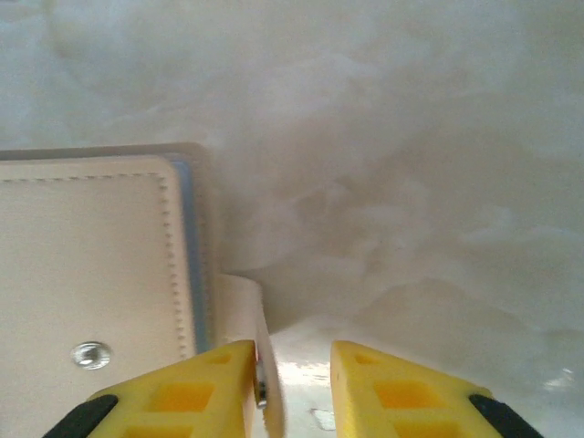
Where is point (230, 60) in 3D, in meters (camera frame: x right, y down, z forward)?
(-0.018, -0.047, 0.104)

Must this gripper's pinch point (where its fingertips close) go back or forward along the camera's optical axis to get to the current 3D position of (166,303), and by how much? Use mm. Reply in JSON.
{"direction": "forward", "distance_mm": 20}

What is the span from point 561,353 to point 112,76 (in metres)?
0.15

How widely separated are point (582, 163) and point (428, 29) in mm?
47

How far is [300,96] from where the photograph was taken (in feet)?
0.32

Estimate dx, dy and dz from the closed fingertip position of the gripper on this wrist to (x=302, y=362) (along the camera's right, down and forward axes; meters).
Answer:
(0.003, 0.008, 0.017)

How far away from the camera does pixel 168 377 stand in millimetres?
70

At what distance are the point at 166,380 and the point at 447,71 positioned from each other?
0.305 feet

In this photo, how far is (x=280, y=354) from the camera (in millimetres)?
113

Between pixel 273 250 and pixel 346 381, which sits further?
pixel 273 250

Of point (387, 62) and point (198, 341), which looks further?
point (198, 341)

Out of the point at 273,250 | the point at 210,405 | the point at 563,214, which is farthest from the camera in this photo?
the point at 273,250

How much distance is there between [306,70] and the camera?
0.10m

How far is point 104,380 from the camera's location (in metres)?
0.13

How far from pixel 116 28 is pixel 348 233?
0.10 m

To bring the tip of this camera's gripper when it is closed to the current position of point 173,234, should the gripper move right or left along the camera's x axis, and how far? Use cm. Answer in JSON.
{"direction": "left", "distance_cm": 3.7}

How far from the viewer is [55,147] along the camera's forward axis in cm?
13.3

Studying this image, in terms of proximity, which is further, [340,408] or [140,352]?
[140,352]

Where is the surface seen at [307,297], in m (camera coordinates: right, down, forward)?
(0.005, 0.022, 0.107)

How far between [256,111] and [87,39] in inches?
2.70

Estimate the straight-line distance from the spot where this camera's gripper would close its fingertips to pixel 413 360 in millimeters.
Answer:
34

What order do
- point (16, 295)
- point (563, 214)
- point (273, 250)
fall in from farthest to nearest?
1. point (16, 295)
2. point (273, 250)
3. point (563, 214)

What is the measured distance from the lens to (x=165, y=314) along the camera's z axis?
11.4cm

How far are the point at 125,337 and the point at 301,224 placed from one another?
0.07 metres

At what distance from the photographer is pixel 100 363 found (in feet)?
0.41

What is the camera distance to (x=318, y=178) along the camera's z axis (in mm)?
101

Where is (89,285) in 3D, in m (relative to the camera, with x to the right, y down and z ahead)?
(-0.069, 0.021, 0.121)
